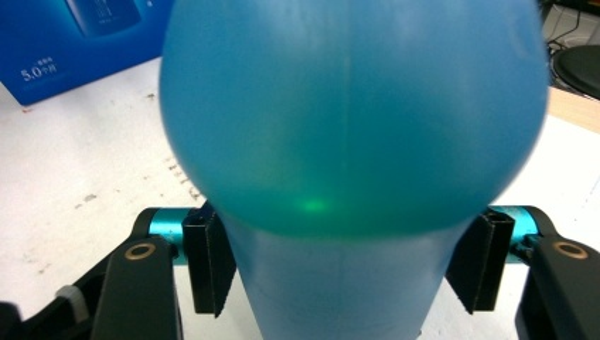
Input: If I'm looking through this camera, how far away is pixel (529, 183)?
Output: approx. 22.3 centimetres
Input: Of pixel (84, 53) and pixel (541, 326), which is a longer way from the camera?
Output: pixel (84, 53)
Input: Need depth of pixel (102, 196) from the camera.
Output: approx. 24.2 centimetres
Input: Give me the depth of pixel (136, 118).
Output: approx. 31.3 centimetres
Input: Give me the depth of pixel (62, 159).
Output: approx. 27.6 centimetres
Input: For the log: distance between pixel (84, 53) and pixel (541, 326)?
Output: approx. 44.9 centimetres
Input: What's the range from the camera to pixel (21, 308)?
Output: approx. 18.3 centimetres
